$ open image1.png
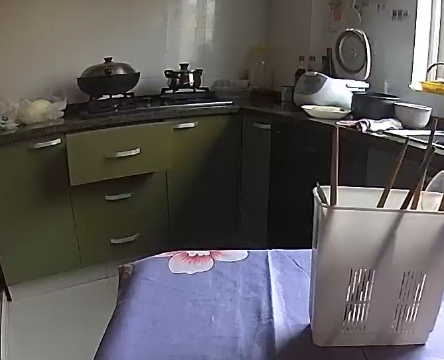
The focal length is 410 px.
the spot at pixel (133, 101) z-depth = 203 centimetres
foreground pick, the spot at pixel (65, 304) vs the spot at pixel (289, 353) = the spot at pixel (289, 353)
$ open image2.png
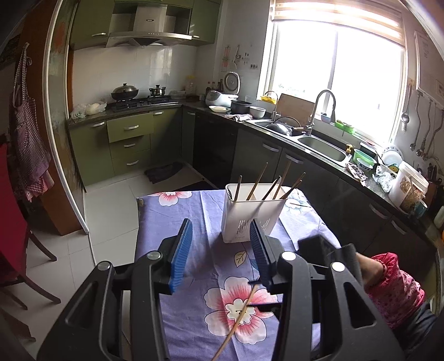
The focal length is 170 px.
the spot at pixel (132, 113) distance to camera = 142 centimetres
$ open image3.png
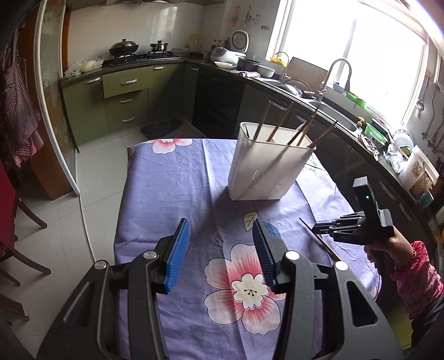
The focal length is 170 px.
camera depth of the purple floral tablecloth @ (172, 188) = 36 centimetres
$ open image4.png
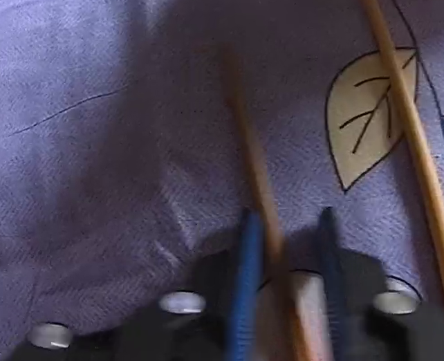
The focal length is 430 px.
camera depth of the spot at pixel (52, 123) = 15 centimetres
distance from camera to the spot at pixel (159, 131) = 14 centimetres
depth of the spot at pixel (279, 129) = 14 centimetres
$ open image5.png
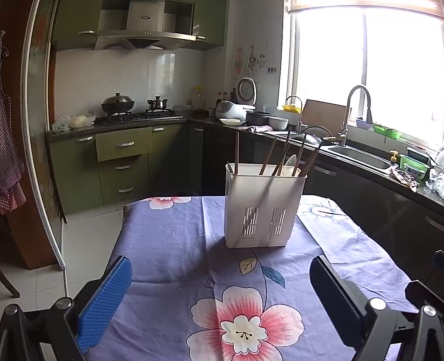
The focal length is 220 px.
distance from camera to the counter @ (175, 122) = 189 centimetres
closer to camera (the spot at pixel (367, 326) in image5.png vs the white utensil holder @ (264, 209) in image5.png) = the spot at pixel (367, 326) in image5.png
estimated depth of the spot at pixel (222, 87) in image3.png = 123 centimetres
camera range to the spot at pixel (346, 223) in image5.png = 52 centimetres
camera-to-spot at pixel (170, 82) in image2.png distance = 201 centimetres
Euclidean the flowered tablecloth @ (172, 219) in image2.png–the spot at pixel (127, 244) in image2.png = 93 centimetres
